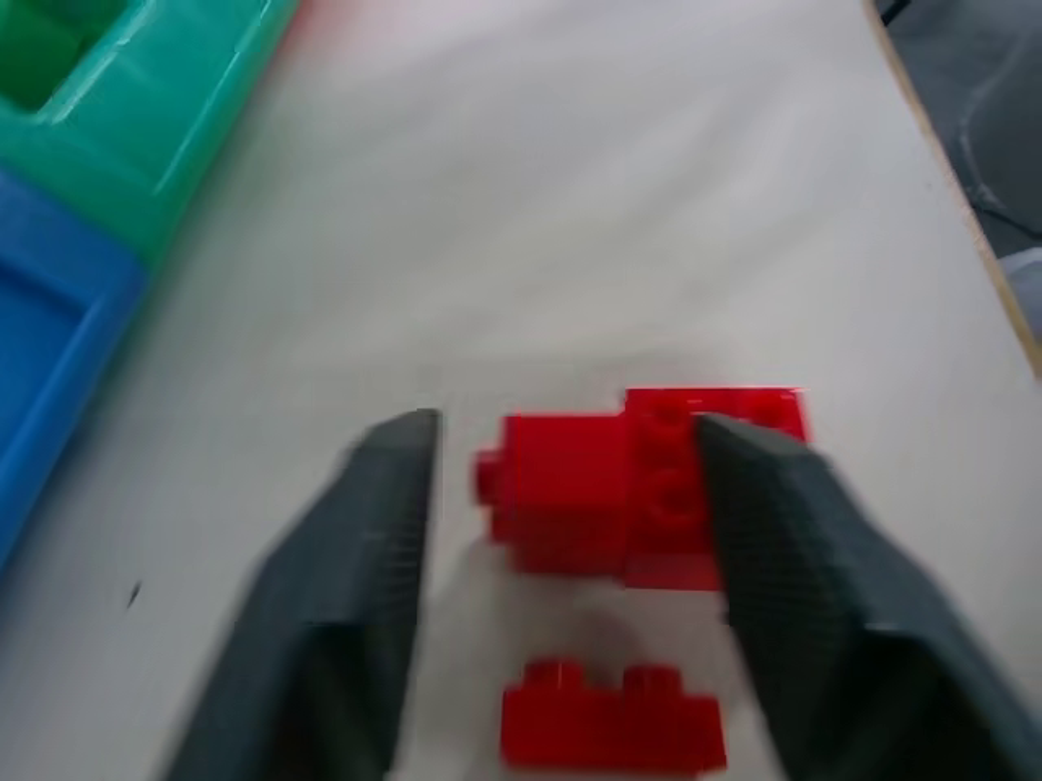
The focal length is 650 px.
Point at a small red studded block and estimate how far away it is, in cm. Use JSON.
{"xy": [562, 724], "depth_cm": 9.4}
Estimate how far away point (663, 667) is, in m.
0.098
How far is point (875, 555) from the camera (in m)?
0.066
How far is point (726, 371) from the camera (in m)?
0.137
